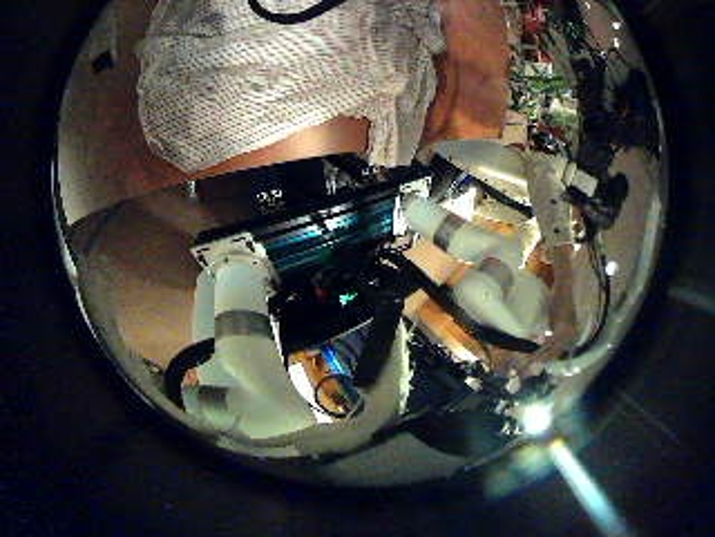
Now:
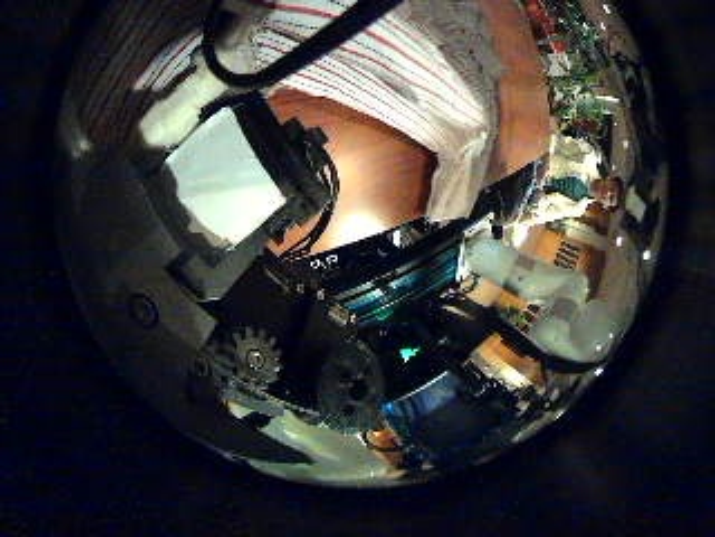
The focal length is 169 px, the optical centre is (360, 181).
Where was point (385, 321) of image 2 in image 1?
[322, 262]
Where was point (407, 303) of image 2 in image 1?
[344, 247]
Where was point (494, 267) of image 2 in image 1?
[424, 221]
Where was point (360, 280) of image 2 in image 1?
[297, 214]
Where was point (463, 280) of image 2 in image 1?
[400, 236]
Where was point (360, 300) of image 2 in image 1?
[297, 235]
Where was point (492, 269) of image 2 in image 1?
[422, 223]
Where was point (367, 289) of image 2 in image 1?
[303, 224]
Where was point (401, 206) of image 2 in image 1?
[326, 138]
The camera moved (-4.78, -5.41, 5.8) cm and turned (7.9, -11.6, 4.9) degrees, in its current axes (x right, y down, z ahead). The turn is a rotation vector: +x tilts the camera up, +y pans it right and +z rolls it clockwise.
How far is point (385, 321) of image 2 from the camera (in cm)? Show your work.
In image 1: (322, 262)
Lens distortion: too large to triangulate
Depth by eye ~ 30.4 cm
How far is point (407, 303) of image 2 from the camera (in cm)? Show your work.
In image 1: (344, 247)
Lens distortion: too large to triangulate
Depth by eye ~ 31.6 cm
